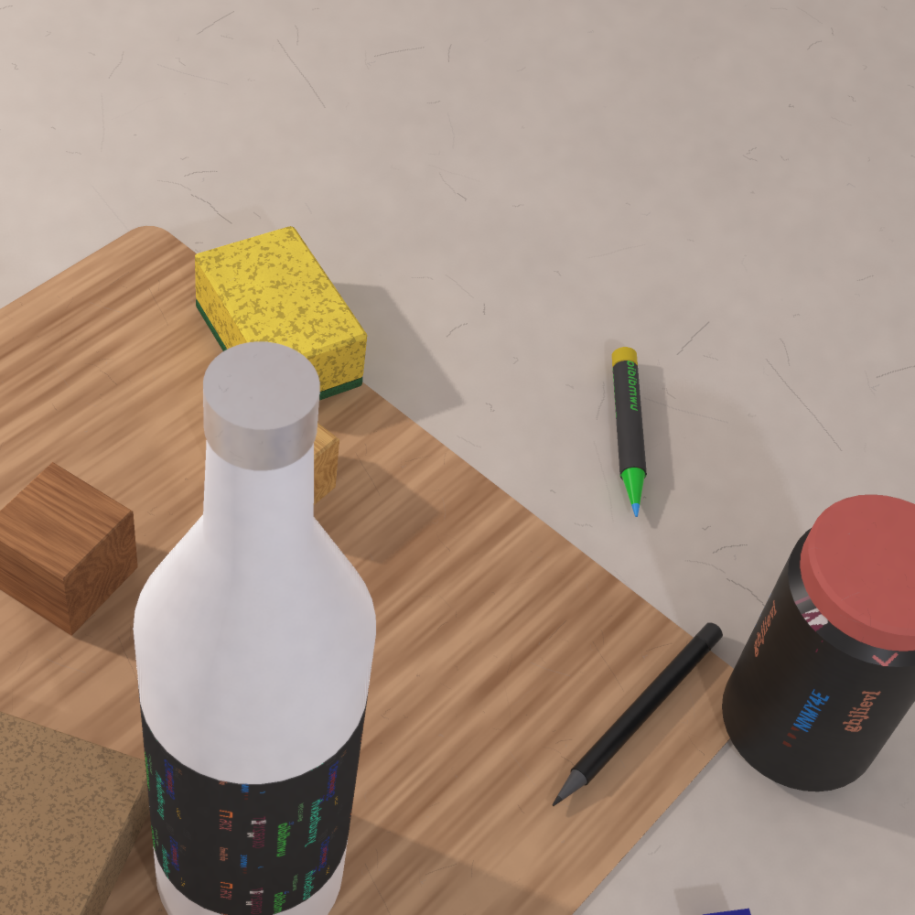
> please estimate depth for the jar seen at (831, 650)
Approximately 602 millimetres
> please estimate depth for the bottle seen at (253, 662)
Approximately 456 millimetres
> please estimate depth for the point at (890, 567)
Approximately 601 millimetres
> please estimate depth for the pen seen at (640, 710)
Approximately 691 millimetres
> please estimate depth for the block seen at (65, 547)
Approximately 667 millimetres
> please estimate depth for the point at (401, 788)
Approximately 665 millimetres
